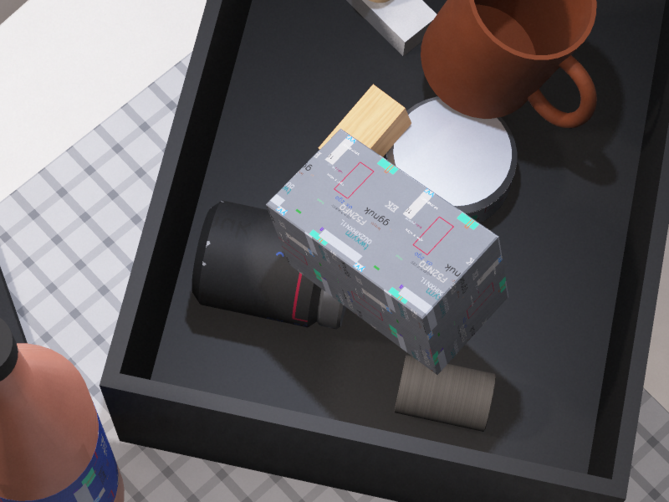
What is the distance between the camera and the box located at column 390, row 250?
Around 37.3in

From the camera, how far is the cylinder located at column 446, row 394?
Around 41.0in

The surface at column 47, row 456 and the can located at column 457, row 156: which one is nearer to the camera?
The surface at column 47, row 456

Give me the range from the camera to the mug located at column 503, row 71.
Around 40.8in

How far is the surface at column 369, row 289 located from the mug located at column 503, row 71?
Around 6.9in

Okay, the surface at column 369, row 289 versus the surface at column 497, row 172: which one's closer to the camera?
The surface at column 369, row 289

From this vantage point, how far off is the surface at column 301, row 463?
Around 40.1in

